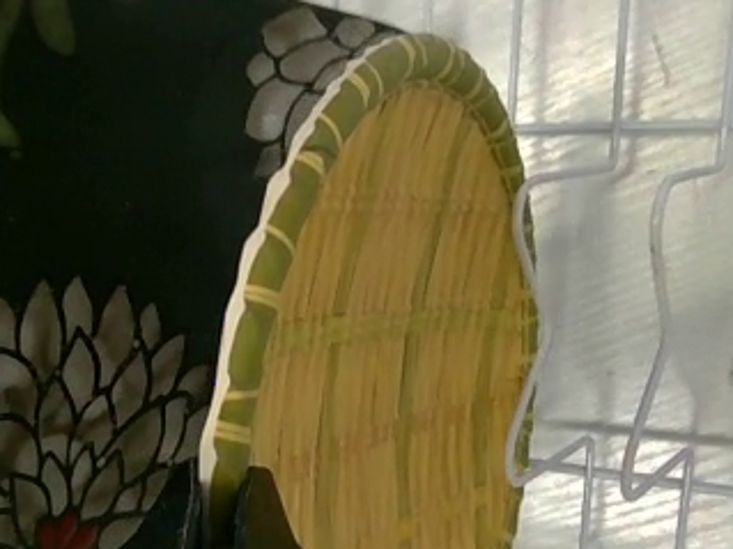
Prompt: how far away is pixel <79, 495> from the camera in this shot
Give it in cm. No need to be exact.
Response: 22 cm

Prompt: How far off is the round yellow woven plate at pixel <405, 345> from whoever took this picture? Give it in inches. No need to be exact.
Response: 9 in

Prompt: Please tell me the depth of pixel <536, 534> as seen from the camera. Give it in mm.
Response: 331 mm

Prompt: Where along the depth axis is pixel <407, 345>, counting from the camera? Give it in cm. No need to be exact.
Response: 22 cm

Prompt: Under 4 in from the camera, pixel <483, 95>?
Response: no

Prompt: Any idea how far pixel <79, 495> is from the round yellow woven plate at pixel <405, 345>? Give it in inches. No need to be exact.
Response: 4 in

